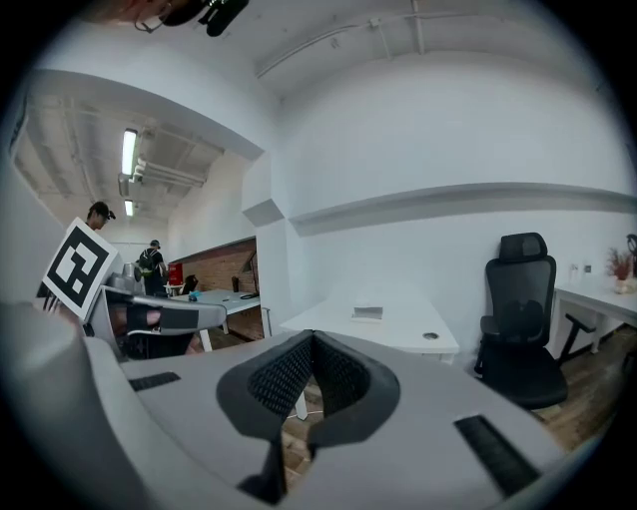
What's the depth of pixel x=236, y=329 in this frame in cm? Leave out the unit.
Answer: 192
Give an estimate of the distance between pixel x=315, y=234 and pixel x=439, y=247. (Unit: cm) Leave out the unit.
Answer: 95
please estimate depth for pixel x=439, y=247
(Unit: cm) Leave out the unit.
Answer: 84
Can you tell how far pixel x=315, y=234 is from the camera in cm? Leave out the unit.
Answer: 129
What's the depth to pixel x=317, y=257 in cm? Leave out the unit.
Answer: 128
